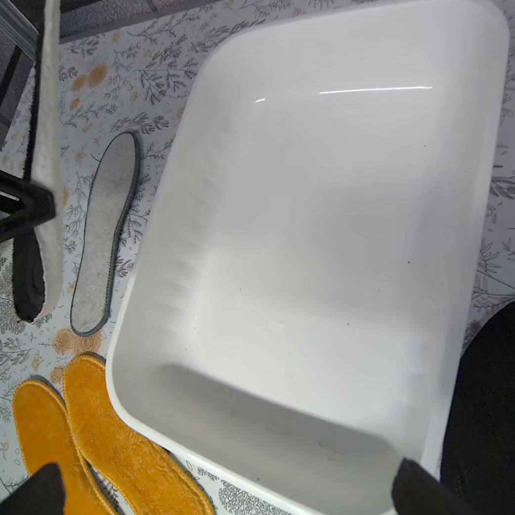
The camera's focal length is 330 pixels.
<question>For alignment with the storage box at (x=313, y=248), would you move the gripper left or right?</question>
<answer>right</answer>
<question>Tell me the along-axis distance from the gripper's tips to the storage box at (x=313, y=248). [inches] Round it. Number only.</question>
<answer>9</answer>
